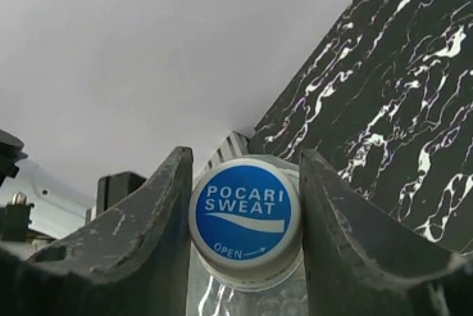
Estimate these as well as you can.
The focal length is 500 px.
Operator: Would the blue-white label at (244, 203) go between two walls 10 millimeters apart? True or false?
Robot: false
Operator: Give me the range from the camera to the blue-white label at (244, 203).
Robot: It's 126 millimeters away.
